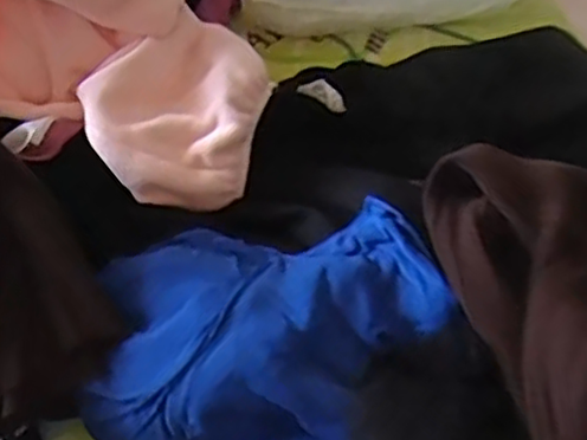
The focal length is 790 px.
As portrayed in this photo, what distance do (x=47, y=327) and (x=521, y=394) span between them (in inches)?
12.85

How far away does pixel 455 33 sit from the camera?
0.956m

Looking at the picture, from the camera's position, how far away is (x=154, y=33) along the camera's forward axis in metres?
0.706

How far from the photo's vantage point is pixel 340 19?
2.967 feet

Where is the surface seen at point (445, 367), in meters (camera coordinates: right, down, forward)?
(0.100, 0.097, 0.536)

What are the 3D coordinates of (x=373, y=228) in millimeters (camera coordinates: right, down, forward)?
(61, 7, 615)

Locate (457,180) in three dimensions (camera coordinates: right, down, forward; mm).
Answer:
(124, -30, 608)

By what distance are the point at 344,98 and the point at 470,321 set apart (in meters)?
0.268

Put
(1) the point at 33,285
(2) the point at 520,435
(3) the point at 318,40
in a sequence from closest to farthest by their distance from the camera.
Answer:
(2) the point at 520,435 < (1) the point at 33,285 < (3) the point at 318,40

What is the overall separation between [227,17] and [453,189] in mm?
411

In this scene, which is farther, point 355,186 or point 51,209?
point 355,186

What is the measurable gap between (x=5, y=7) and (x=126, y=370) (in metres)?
0.338

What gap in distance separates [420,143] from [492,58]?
0.155 meters

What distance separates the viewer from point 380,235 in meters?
0.611

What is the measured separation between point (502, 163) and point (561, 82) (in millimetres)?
281

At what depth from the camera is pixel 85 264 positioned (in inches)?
23.30

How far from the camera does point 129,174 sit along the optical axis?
2.168 feet

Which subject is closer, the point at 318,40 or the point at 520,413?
the point at 520,413

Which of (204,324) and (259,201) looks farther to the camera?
(259,201)

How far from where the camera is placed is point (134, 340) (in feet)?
1.892

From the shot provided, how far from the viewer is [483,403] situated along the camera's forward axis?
0.521 m

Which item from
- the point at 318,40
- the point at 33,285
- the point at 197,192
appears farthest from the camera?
the point at 318,40

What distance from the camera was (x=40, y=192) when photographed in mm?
591
